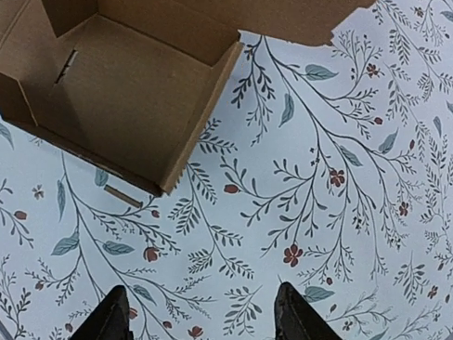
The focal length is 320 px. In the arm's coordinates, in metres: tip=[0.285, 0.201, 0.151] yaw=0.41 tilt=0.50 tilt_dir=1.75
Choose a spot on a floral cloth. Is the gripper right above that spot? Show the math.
Floral cloth: pixel (338, 176)
Going straight down, the gripper lands at: (178, 216)
Error right in the picture ≈ 0.136 m
Error up in the picture ≈ 0.025 m
Picture right, in the arm's axes = (cos(yaw), sin(yaw)) = (cos(0.41), sin(0.41)) = (0.917, 0.399)
Picture up, in the arm's axes = (-sin(yaw), cos(yaw)) = (-0.399, 0.917)
Move = error right × picture right + error up × picture up = 0.136 × (0.917, 0.399) + 0.025 × (-0.399, 0.917) = (0.115, 0.077) m
Goal = tip + move = (0.285, 0.201) + (0.115, 0.077) = (0.400, 0.278) m
Distance to move = √(0.115² + 0.077²) = 0.138 m
Lined up (within 0.02 m)? 0.138 ≥ 0.02, so no
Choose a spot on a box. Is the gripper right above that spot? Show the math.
Box: pixel (109, 63)
Going straight down, the gripper lands at: (178, 216)
Error right in the picture ≈ -0.051 m
Error up in the picture ≈ 0.117 m
Picture right, in the arm's axes = (cos(yaw), sin(yaw)) = (cos(0.41), sin(0.41)) = (0.917, 0.399)
Picture up, in the arm's axes = (-sin(yaw), cos(yaw)) = (-0.399, 0.917)
Move = error right × picture right + error up × picture up = -0.051 × (0.917, 0.399) + 0.117 × (-0.399, 0.917) = (-0.093, 0.087) m
Goal = tip + move = (0.285, 0.201) + (-0.093, 0.087) = (0.192, 0.288) m
Distance to move = √((-0.093)² + 0.087²) = 0.127 m
Lined up (within 0.02 m)? 0.127 ≥ 0.02, so no
